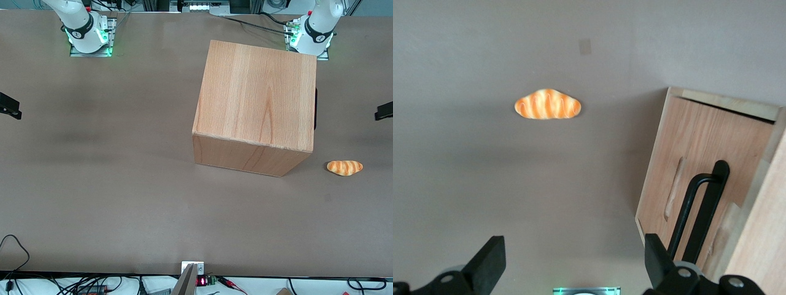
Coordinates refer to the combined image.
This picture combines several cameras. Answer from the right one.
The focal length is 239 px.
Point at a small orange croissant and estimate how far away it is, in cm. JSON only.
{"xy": [548, 105], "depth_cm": 48.4}
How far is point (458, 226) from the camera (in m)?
0.610
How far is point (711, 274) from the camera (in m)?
0.287
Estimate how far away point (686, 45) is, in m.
0.492
